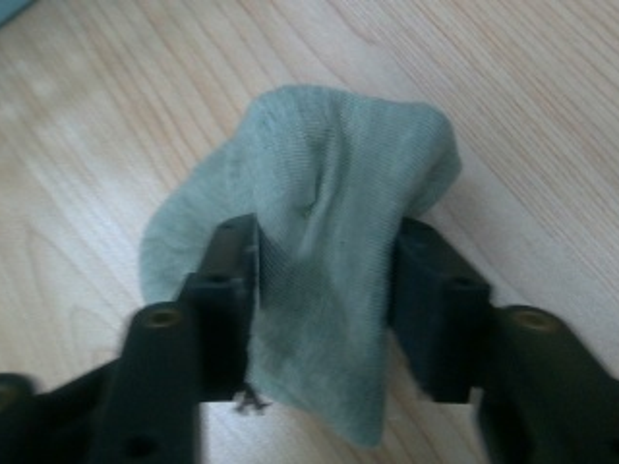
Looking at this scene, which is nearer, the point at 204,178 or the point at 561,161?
the point at 204,178

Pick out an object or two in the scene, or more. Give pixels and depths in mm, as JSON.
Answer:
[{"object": "pale grey-green knitted sock", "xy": [325, 223], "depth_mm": 92}]

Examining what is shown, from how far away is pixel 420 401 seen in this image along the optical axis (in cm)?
12.3

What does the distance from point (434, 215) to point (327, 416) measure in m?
0.068

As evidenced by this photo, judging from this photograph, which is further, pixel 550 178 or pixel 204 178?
pixel 550 178

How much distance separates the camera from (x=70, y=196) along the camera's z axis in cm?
13.4

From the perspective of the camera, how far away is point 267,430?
0.402 ft

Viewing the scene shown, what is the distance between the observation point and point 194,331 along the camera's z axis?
0.216ft

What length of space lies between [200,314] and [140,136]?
0.088 metres

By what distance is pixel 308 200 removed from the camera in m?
0.091

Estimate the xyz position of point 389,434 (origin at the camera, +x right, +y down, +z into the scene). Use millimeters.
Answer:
(23, 58, 122)

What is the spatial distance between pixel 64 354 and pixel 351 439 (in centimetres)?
9.2

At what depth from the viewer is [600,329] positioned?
0.125 m

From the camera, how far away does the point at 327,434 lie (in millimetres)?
122

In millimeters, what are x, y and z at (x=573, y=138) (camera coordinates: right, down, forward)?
(80, -29, 134)

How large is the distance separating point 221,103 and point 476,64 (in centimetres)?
8.3

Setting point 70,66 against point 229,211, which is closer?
point 229,211

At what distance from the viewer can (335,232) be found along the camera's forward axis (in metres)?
0.092
